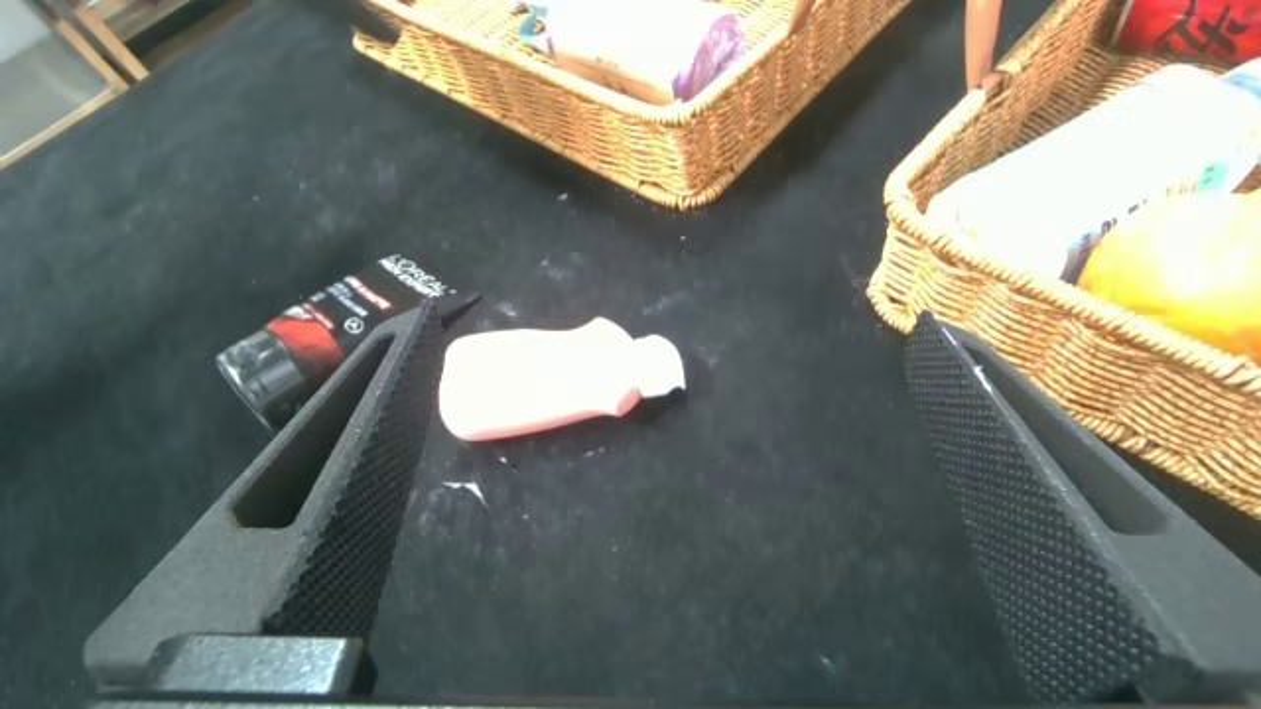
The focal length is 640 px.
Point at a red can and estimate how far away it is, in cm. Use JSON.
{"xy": [1196, 32], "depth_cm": 32.6}
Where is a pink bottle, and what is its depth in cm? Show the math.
Location: (532, 381)
Endpoints: (552, 330), (566, 424)
Span in pixels = sqrt((566 - 552)**2 + (424 - 330)**2) = 95 px
True span ~ 4.8 cm
Distance from the camera = focal length * true span / span in pixels = 640 * 4.8 / 95 = 32.3 cm
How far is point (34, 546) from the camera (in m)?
0.347
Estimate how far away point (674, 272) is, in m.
0.351
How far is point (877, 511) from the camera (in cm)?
26.3
